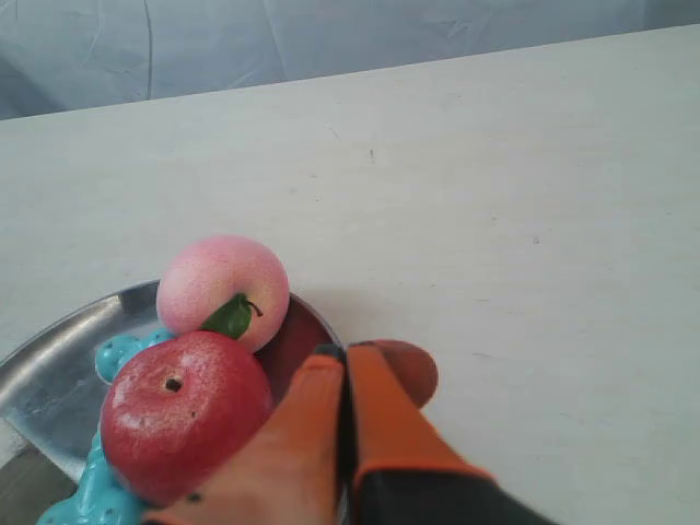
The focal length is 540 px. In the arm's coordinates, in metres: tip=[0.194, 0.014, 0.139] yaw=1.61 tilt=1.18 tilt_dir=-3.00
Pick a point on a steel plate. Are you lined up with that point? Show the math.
Steel plate: at (55, 362)
Going straight down, the gripper lands: below the picture
Gap right in the picture ≈ -0.233 m
Gap up in the picture ≈ 0.141 m
Picture right, in the arm's axes = (cos(yaw), sin(yaw)) = (cos(1.61), sin(1.61)) = (-0.039, 0.999)
Picture up, in the arm's axes = (-sin(yaw), cos(yaw)) = (-0.999, -0.039)
Move = gap right · picture right + gap up · picture up = -0.233 · (-0.039, 0.999) + 0.141 · (-0.999, -0.039) = (-0.132, -0.238) m
Target = tip + move = (0.194, 0.014) + (-0.132, -0.238) = (0.062, -0.224) m
Distance to move = √((-0.132)² + (-0.238)²) = 0.272 m
Lined up (within 0.02 m)? 0.272 ≥ 0.02, so no
